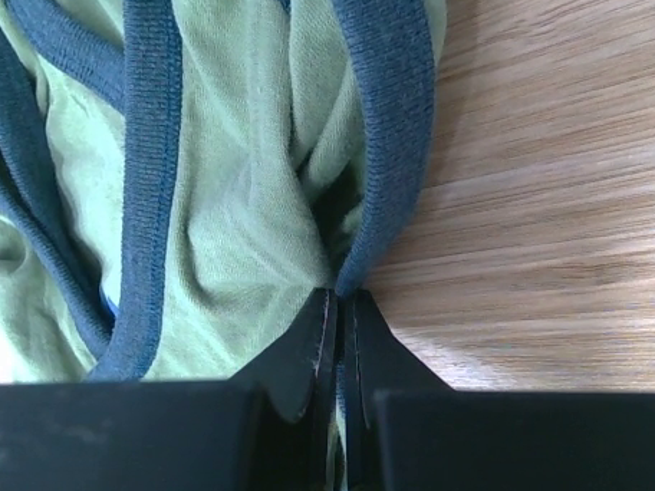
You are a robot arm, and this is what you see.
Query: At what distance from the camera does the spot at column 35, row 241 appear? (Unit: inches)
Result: About 8 inches.
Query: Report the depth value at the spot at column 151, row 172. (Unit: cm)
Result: About 16 centimeters.
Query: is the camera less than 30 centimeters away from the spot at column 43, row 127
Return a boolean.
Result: True
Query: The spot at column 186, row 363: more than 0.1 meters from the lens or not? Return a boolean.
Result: True
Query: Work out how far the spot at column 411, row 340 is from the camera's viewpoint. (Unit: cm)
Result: About 15 centimeters.
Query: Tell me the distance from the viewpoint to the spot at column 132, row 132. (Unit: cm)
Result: About 16 centimeters.
